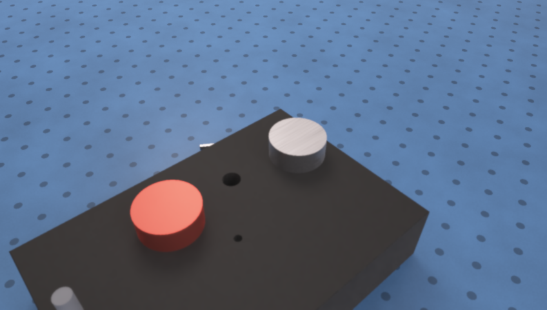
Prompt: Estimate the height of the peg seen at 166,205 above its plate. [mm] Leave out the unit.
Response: 13

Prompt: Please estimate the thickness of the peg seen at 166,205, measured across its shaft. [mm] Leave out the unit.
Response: 32

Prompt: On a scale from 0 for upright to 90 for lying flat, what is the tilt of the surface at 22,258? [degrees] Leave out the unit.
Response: 90

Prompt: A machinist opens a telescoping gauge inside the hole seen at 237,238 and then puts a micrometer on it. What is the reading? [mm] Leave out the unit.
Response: 4

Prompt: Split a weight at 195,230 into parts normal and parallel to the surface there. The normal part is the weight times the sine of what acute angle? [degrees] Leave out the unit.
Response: 0

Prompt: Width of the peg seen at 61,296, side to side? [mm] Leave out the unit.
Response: 7

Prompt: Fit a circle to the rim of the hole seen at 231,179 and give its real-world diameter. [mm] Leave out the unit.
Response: 10

